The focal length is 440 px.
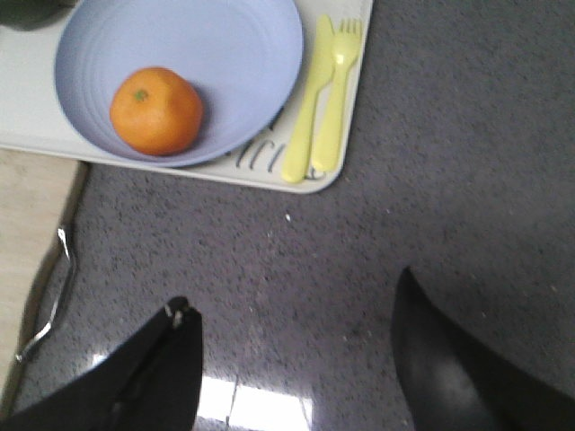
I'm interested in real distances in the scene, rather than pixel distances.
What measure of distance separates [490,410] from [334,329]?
0.954ft

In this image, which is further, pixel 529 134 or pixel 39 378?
pixel 529 134

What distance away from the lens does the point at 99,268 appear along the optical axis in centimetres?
37.6

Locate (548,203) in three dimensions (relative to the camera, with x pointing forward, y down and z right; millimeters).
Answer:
(361, -1, 213)

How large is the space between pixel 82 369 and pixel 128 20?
325 mm

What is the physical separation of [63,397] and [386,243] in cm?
31.4

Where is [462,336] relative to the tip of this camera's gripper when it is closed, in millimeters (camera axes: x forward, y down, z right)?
(-28, -6, 32)

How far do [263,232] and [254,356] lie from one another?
9.9 cm

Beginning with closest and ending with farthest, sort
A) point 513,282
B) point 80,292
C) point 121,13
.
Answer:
point 513,282 < point 80,292 < point 121,13

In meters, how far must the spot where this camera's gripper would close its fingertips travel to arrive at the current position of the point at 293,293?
0.244

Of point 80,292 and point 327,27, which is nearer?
point 80,292

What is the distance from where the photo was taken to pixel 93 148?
0.402 m

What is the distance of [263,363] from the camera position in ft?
1.130

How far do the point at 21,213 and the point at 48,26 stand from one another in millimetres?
199

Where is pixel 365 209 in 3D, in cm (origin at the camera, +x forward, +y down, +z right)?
(37.1, 0.4, 6.8)

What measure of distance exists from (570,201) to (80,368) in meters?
0.414

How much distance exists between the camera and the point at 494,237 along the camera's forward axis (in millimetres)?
357

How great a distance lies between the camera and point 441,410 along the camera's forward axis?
0.084m

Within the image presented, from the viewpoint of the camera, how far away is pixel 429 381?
8.9 centimetres

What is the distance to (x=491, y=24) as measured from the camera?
41.1 centimetres

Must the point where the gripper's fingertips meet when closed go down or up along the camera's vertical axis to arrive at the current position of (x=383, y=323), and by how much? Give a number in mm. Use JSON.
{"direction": "down", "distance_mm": 60}

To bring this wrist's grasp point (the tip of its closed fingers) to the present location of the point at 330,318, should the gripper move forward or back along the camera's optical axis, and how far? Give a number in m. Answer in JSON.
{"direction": "forward", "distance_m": 0.233}

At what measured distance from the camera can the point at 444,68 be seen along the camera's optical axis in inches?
15.86

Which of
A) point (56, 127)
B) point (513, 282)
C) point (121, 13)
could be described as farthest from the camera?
point (121, 13)

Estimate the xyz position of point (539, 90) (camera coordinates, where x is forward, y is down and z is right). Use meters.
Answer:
(0.389, -0.100, 0.222)

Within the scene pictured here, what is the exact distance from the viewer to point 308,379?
0.338 m
